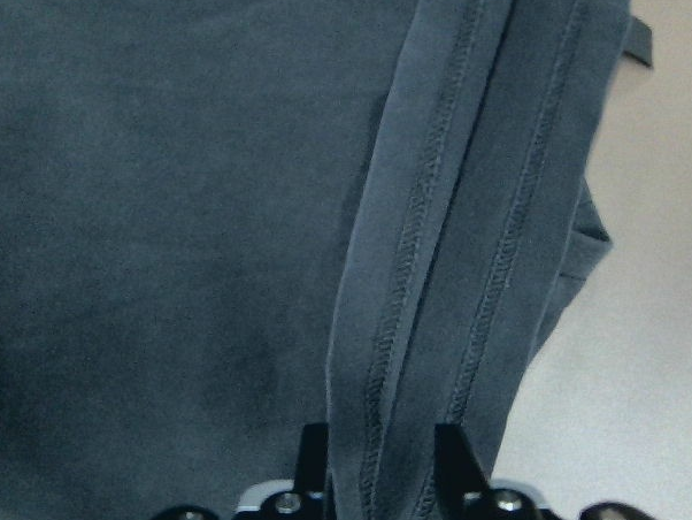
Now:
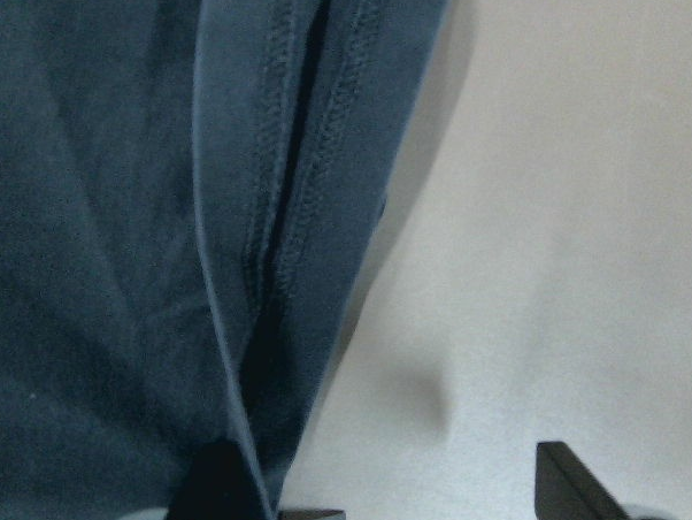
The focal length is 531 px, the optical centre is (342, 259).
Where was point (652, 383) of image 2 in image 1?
out of view
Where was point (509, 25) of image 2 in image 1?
out of view
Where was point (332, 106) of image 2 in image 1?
out of view
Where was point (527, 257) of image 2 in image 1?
out of view
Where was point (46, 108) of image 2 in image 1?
out of view
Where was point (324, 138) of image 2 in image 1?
out of view
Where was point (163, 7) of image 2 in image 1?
out of view
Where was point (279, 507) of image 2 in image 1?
out of view
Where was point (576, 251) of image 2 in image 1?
out of view
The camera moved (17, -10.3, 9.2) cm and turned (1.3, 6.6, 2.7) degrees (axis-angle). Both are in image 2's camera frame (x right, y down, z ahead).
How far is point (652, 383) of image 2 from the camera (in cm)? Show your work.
In image 1: out of view, so can't triangulate
Estimated depth ≈ 19.1 cm
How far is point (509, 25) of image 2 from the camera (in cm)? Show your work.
In image 1: out of view, so can't triangulate
Estimated depth ≈ 20.3 cm
